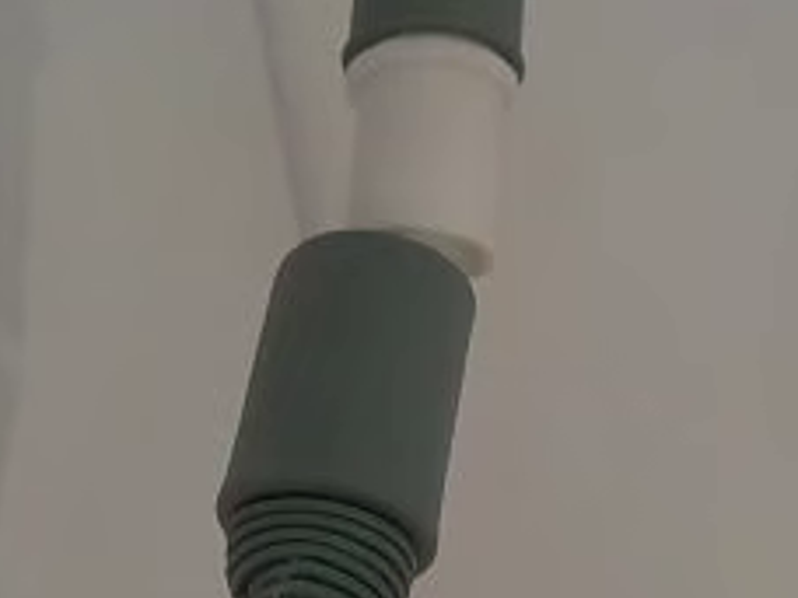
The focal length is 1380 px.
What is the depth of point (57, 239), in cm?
29.6
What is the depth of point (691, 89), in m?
0.451
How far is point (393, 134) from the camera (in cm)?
19.2
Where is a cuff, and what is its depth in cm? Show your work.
Location: (348, 414)
Endpoints: (254, 367), (458, 417)
Size in pixels = √((458 − 254)² + (417 − 367)²) = 210 px
Actual size ≈ 2.8 cm
Depth = focal length × actual size ÷ size in pixels = 1380 × 2.8 ÷ 210 = 18.4 cm
